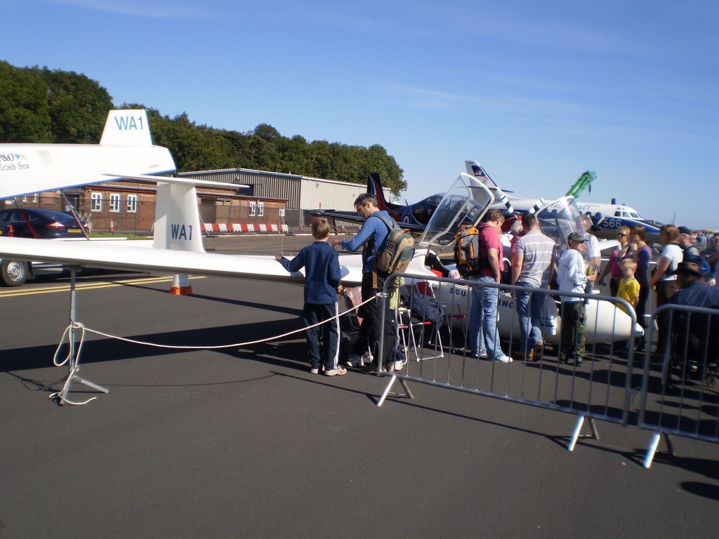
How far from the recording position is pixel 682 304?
235 inches

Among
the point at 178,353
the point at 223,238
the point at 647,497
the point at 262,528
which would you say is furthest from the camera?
the point at 223,238

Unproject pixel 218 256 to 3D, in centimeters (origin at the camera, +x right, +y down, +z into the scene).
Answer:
(-158, -15, 641)

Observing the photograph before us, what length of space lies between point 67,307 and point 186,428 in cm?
633

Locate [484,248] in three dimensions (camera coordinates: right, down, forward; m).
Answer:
(1.58, -0.27, 7.22)

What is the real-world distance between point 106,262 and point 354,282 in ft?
10.2

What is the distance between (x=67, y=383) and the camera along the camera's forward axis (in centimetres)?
522

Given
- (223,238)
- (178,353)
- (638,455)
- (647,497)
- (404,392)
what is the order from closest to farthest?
1. (647,497)
2. (638,455)
3. (404,392)
4. (178,353)
5. (223,238)

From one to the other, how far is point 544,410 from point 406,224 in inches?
862

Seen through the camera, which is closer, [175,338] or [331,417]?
[331,417]

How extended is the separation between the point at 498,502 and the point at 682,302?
11.8ft

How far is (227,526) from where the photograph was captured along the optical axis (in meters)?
3.17

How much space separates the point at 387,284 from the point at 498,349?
2.02 meters

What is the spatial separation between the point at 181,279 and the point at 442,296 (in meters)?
6.54

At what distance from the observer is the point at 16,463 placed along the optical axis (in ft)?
12.8

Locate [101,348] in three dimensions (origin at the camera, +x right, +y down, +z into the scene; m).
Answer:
(-3.18, 0.97, 7.07)

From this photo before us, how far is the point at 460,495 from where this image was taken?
12.1 ft

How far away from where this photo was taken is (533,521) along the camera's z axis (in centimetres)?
340

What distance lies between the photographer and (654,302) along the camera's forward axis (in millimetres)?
10500

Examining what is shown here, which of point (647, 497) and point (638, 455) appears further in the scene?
point (638, 455)

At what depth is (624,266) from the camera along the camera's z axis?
8.10 metres

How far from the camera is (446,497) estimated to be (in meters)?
3.64

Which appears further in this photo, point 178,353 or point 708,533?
point 178,353
